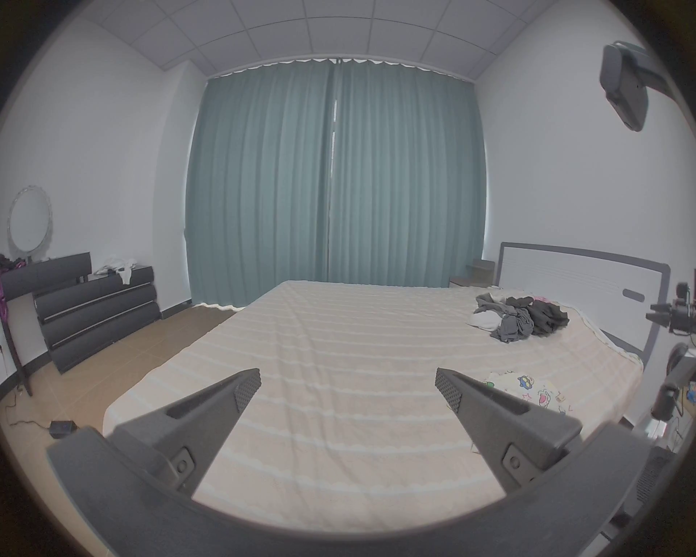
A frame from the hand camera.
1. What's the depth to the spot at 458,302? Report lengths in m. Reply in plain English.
Close to 1.1 metres.
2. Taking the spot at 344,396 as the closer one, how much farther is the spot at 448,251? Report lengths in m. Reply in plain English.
1.4 metres behind.
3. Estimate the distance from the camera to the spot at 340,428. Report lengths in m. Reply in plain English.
It's about 0.3 metres away.
